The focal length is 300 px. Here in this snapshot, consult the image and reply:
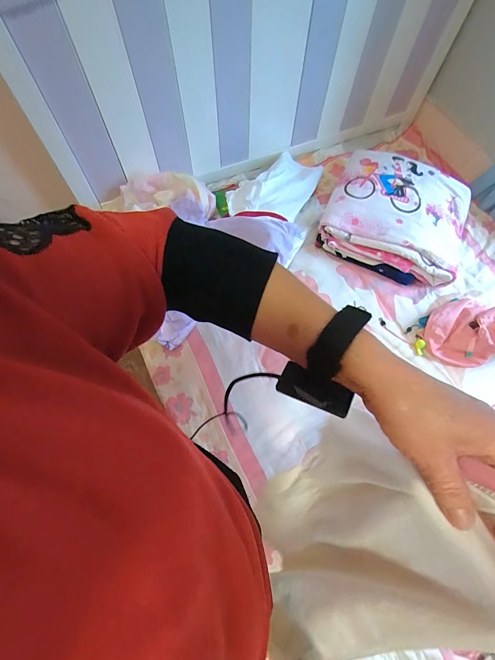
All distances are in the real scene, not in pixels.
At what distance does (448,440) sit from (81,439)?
0.732 ft

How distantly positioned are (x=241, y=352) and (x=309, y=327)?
73.8 cm

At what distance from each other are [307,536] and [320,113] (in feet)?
4.926

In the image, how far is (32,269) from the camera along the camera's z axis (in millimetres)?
181

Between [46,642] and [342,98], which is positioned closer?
[46,642]

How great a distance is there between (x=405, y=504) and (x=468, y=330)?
0.944 metres

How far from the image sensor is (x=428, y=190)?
1.191m

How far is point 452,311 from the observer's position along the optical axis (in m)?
0.984

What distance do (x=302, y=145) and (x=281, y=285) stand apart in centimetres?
140.7

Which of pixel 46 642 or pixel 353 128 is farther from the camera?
pixel 353 128

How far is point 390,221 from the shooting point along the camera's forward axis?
3.559 ft

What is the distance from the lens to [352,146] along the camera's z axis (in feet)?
4.854

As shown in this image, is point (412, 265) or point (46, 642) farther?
point (412, 265)

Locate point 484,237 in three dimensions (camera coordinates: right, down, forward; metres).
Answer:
(0.986, -0.382, 1.248)

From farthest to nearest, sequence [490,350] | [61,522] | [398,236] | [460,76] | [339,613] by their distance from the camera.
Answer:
[460,76]
[398,236]
[490,350]
[339,613]
[61,522]

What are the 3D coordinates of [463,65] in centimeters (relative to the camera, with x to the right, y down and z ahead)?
(94.5, -114.5, 135.4)

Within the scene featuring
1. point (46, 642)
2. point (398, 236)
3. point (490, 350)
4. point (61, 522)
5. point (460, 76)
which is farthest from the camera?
point (460, 76)

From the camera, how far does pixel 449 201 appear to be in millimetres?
1208

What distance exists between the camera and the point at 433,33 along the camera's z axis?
1.222 m

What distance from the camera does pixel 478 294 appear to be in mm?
1134

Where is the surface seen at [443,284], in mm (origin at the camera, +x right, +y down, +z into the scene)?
(725, -166, 1104)

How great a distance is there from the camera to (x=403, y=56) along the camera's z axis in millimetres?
1253

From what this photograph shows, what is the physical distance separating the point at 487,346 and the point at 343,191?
0.736 m
